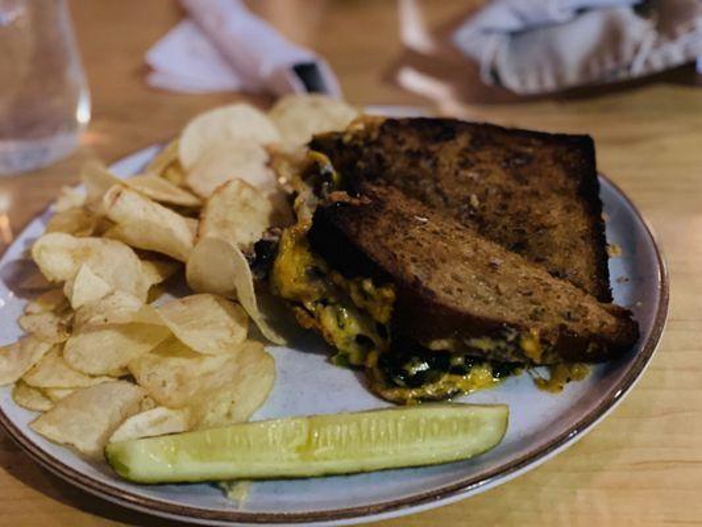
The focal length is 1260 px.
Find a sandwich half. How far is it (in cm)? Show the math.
Location: (430, 289)
Endpoints: (285, 231), (611, 357)
Apparent size = √((611 − 285)² + (357 − 231)²) = 350 px
Actual size ≈ 11.6 cm
Distance = focal length × actual size / apparent size = 1260 × 11.6 / 350 = 41.8 cm
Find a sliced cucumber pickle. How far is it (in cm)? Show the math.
Location: (315, 443)
Endpoints: (109, 463), (505, 427)
Apparent size = √((505 − 109)² + (463 − 427)²) = 398 px
Actual size ≈ 12.0 cm
Distance = focal length × actual size / apparent size = 1260 × 12.0 / 398 = 38.0 cm
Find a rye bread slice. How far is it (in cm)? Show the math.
Location: (465, 283)
Endpoints: (315, 215), (621, 352)
Apparent size = √((621 − 315)² + (352 − 215)²) = 335 px
Actual size ≈ 11.0 cm
Distance = focal length × actual size / apparent size = 1260 × 11.0 / 335 = 41.4 cm
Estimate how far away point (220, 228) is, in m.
0.457
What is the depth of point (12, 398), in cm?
41.2
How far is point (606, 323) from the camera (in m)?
0.406
